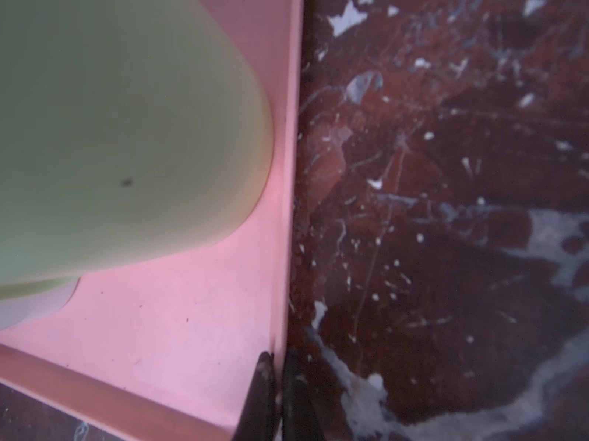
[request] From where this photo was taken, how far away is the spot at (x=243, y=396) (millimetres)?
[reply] approx. 101 mm
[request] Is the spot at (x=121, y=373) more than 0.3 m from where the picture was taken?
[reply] nope
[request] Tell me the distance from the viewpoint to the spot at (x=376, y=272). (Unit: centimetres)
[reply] approx. 9.0 cm
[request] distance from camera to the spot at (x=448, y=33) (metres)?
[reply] approx. 0.083 m
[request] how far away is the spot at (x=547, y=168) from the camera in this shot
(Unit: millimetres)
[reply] approx. 79 mm
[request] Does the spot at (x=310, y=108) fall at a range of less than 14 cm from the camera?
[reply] yep
